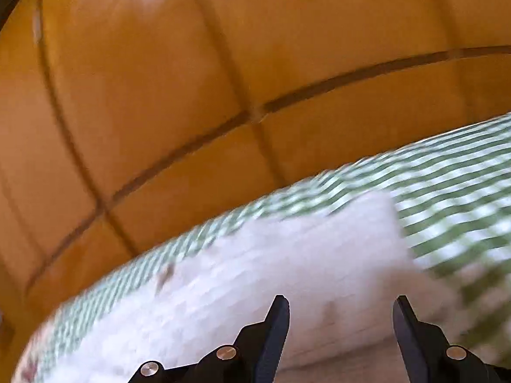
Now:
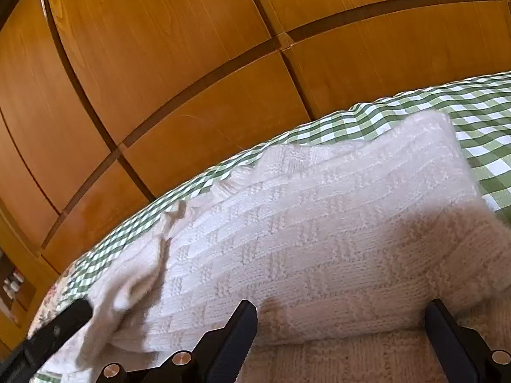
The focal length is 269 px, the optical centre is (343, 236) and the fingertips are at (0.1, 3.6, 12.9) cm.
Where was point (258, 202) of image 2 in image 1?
[243, 269]
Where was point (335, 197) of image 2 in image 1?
[302, 265]
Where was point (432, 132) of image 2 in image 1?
[377, 209]
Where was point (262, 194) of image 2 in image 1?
[245, 262]
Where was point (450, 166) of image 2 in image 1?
[389, 238]
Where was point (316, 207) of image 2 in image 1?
[288, 274]
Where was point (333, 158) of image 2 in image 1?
[300, 232]
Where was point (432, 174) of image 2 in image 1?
[371, 246]
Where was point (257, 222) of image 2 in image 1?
[243, 286]
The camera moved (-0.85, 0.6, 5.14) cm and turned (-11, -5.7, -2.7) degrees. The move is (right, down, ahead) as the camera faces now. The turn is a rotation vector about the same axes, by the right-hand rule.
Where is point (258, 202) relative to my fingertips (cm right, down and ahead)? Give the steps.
In image 1: (243, 269)
Lens distortion: too large to triangulate
Estimated depth ≈ 19.5 cm
Right of the camera ≈ -6.4 cm
Down from the camera ≈ -2.6 cm
From the fingertips = (right, down, depth) - fingertips = (-6.4, -2.6, 19.5) - (0.1, 3.6, 12.9) = (-6.5, -6.2, 6.6) cm
Would closing now pinch that exact spot? no
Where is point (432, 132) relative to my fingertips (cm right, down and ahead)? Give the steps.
In image 1: (377, 209)
Lens distortion: too large to triangulate
Estimated depth ≈ 16.1 cm
Right of the camera ≈ 5.9 cm
Down from the camera ≈ -6.8 cm
From the fingertips = (right, down, depth) - fingertips = (5.9, -6.8, 16.1) - (0.1, 3.6, 12.9) = (5.8, -10.4, 3.2) cm
Would closing now pinch that exact spot? no
